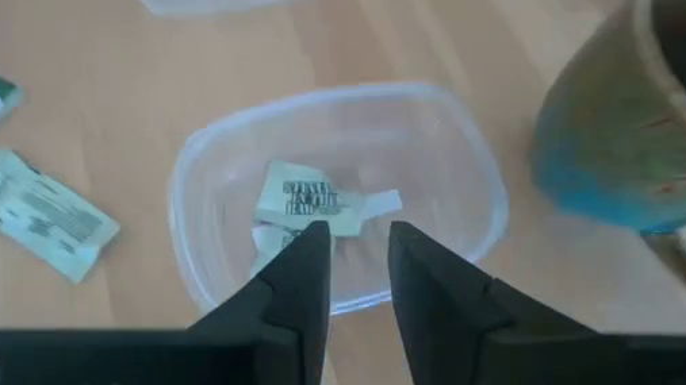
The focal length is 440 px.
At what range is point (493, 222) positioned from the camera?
0.21 m

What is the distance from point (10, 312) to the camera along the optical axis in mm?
201

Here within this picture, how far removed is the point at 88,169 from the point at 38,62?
0.08 metres

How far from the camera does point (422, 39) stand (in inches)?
11.42

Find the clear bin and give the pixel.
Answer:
(336, 191)

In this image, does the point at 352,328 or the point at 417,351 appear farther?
the point at 352,328

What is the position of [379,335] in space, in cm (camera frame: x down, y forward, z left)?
(7.0, 22.2, -1.8)

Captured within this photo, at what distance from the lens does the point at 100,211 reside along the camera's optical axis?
223 millimetres

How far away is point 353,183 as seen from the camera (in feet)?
0.81

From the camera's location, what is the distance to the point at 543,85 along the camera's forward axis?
0.29 m

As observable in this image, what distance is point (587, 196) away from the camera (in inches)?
8.39

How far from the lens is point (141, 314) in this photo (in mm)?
209

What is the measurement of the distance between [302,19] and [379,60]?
0.189 feet

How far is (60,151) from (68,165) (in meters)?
0.01

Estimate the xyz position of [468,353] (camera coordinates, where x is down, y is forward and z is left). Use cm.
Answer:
(2.3, 6.6, -1.8)

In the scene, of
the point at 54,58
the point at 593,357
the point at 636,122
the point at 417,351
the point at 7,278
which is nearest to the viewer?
the point at 593,357

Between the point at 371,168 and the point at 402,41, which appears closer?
the point at 371,168

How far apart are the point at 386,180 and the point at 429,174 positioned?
0.03 meters
